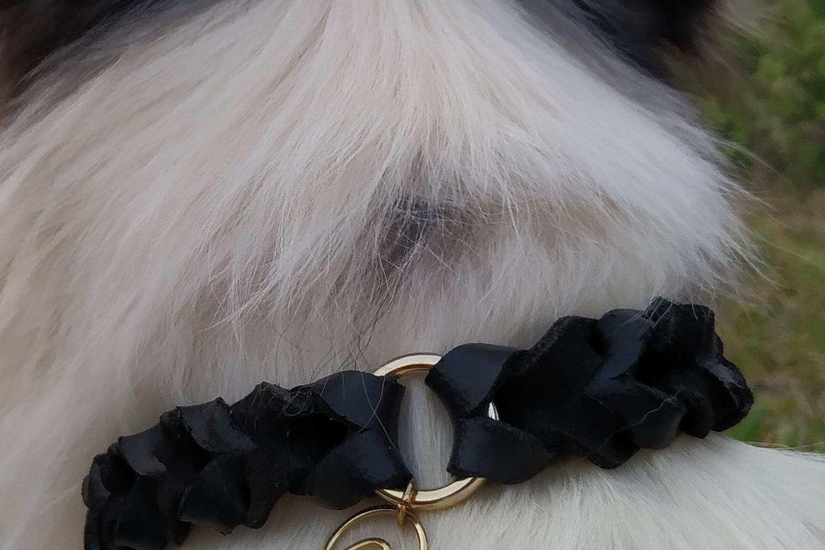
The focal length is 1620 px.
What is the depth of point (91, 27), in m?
0.380
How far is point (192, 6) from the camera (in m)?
0.369
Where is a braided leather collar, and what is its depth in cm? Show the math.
Position in the image: (358, 427)
Endpoints: (83, 498), (728, 363)
Apparent size = √((728 - 83)² + (498 - 363)²) = 659 px
Physical size ≈ 13.0 cm
Distance = focal length · physical size / apparent size = 1620 · 13.0 / 659 = 32.0 cm
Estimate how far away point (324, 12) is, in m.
0.358
